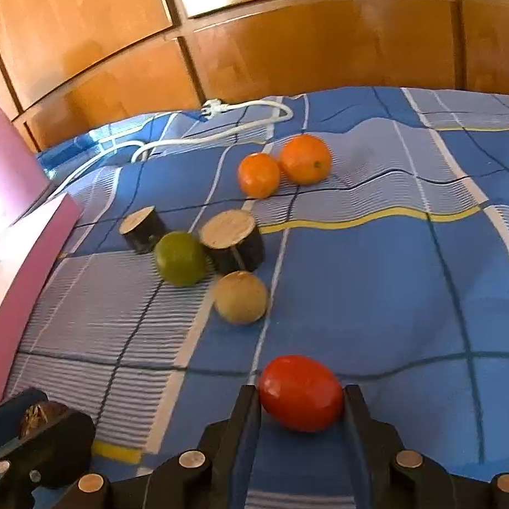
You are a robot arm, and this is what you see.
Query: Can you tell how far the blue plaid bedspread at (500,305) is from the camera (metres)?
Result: approx. 0.141 m
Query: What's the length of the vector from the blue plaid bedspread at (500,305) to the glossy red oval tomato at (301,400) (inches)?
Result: approx. 4.1 in
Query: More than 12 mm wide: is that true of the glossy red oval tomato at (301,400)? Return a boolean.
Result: true
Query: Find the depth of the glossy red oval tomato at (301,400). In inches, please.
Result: approx. 4.3 in
